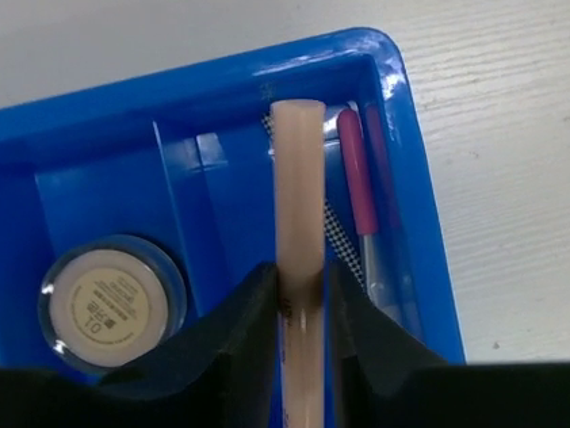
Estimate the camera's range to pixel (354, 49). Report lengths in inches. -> 6.8 inches.
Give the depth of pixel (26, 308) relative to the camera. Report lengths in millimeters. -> 239 millimeters.
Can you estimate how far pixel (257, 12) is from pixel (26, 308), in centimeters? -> 17.0 centimeters.
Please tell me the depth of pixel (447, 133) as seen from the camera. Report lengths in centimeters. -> 25.4 centimeters.
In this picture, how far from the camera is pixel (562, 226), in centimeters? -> 25.4 centimeters.
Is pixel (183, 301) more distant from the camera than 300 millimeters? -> No.
